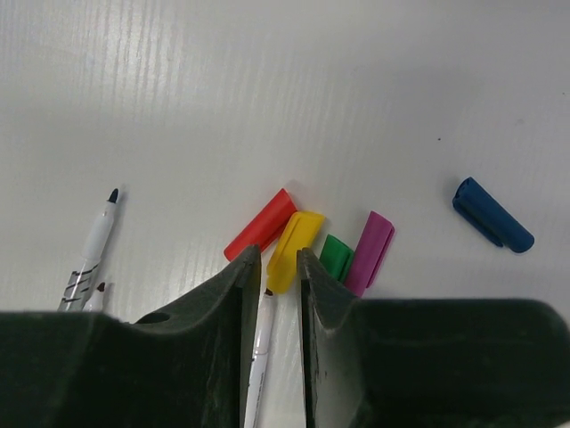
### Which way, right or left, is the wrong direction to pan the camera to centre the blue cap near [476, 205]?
left

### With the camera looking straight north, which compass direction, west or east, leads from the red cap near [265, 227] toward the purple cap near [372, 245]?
east

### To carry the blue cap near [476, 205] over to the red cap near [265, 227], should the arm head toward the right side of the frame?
no

